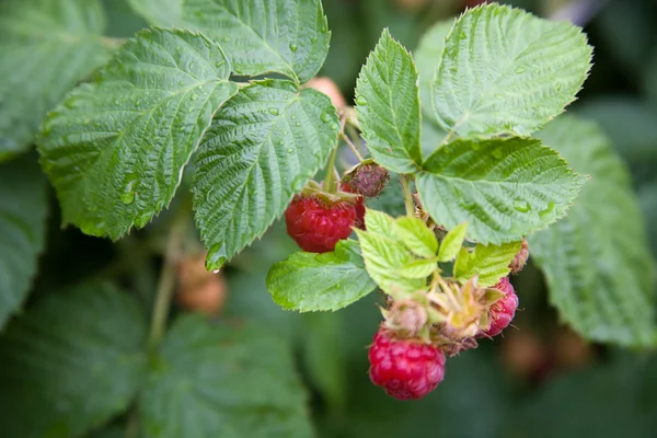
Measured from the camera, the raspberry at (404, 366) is 22.5 centimeters away.
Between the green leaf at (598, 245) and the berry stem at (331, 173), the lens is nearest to the berry stem.
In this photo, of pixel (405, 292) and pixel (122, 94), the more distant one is pixel (122, 94).
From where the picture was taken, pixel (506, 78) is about 25.8 centimeters away.
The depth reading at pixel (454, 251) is 23.0 centimeters.
